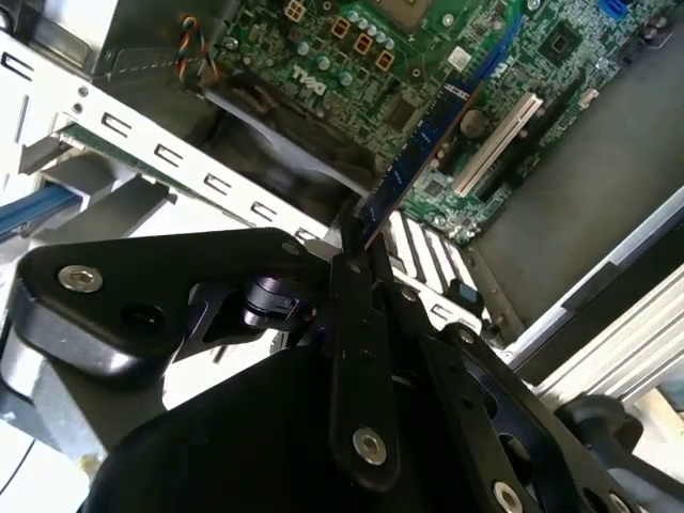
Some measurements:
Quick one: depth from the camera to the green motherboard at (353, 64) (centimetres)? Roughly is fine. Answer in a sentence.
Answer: The green motherboard at (353, 64) lies at roughly 30 centimetres from the camera.
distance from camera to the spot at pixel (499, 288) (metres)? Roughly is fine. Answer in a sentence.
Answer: Seen from the camera, the spot at pixel (499, 288) lies at a depth of 0.30 metres.
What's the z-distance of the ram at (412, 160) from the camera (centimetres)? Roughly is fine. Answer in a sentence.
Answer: The camera is separated from the ram at (412, 160) by 14 centimetres.
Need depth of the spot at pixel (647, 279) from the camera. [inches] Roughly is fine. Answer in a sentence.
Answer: From where the picture was taken, the spot at pixel (647, 279) is about 8 inches away.
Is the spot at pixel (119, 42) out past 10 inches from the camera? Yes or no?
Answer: no
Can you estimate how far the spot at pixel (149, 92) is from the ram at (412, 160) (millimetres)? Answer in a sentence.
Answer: The ram at (412, 160) and the spot at pixel (149, 92) sit about 149 millimetres from each other.
